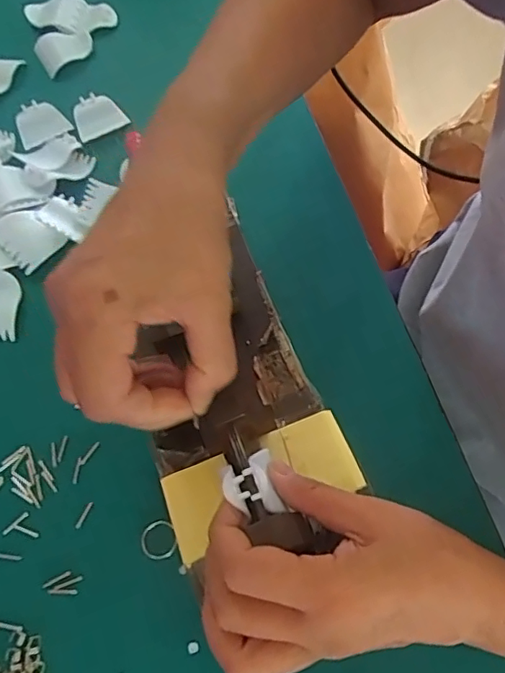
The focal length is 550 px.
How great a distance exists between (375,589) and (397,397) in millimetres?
220

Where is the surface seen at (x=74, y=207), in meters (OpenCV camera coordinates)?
(-0.120, -0.088, 0.417)

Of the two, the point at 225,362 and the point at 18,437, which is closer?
the point at 225,362

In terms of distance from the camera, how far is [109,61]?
50.0cm

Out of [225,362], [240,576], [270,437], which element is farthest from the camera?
[270,437]

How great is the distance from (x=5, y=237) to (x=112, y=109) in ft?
0.439

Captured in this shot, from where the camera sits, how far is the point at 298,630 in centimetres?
24.0

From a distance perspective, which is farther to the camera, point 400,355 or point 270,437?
point 400,355

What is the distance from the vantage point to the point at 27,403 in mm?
370

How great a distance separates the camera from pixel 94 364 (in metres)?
0.237

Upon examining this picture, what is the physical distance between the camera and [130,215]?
0.246 m

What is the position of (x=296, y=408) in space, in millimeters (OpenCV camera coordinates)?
(30, 46, 335)

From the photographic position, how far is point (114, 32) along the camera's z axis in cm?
50.5

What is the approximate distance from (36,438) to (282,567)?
0.190 metres

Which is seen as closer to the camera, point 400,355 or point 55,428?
point 55,428

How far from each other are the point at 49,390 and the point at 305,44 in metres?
0.260

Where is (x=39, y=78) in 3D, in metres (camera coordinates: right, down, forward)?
(-0.168, -0.209, 0.492)

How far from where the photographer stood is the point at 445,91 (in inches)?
26.77

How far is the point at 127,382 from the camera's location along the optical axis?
9.84 inches

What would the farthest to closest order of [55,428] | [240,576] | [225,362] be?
[55,428] > [225,362] > [240,576]

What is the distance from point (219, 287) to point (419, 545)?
6.06 inches

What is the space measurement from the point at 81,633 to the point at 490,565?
21.9cm

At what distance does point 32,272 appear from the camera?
0.405 meters
